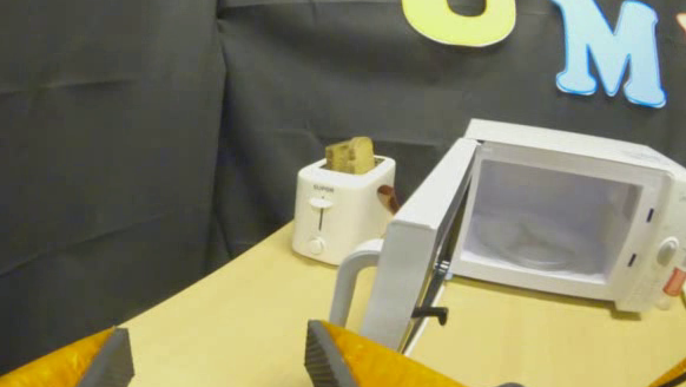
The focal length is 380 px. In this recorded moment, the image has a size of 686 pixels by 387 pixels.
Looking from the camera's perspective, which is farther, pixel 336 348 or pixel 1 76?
pixel 1 76

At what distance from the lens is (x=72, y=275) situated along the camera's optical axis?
2.097ft

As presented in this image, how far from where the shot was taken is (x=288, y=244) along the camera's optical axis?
2.404 ft

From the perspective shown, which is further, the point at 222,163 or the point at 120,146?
the point at 222,163

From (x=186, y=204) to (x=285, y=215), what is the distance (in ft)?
0.978

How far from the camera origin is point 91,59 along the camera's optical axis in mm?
587

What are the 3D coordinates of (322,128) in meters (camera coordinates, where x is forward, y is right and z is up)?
(1.015, -0.053, 0.201)

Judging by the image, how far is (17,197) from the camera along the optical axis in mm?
498

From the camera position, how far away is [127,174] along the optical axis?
738mm

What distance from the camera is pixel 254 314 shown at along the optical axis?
19.81 inches

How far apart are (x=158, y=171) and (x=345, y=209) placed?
0.491 metres

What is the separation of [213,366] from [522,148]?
542mm

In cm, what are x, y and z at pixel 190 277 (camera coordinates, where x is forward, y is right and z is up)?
(99.9, -42.6, -28.7)

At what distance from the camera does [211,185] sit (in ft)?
3.307

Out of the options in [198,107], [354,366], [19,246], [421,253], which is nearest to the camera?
[354,366]

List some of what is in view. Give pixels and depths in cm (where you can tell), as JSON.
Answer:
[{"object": "white toaster", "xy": [340, 207], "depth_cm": 63.5}, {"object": "white microwave oven", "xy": [575, 223]}]

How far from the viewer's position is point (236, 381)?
37.0 cm

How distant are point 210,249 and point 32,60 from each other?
792 millimetres
